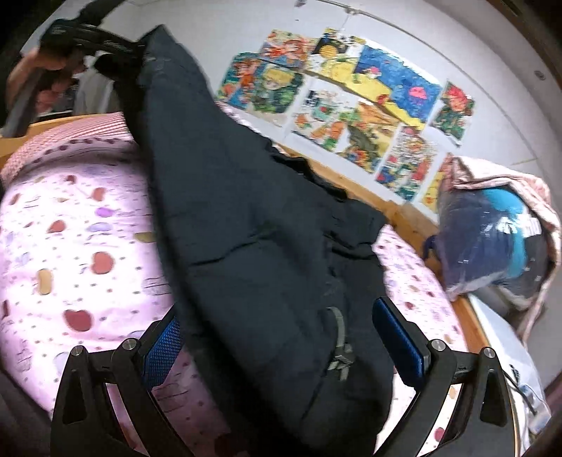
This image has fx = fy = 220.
What is the distance between the camera and the spot at 463,245? 14.9 in from the camera.
What's the spatial distance between the spot at 391,168 and the spot at 390,72? Around 21.8 in, point to point.
How far would I have to move to get from the spot at 408,342 to the spot at 417,378 in a straight line? 0.6 in or so.
Tell me how far into the scene the spot at 417,378 sits, measured from the camera. Depth: 2.1 in.
Checking: how far is the spot at 413,126 from my camera right now? Approximately 35.3 in.
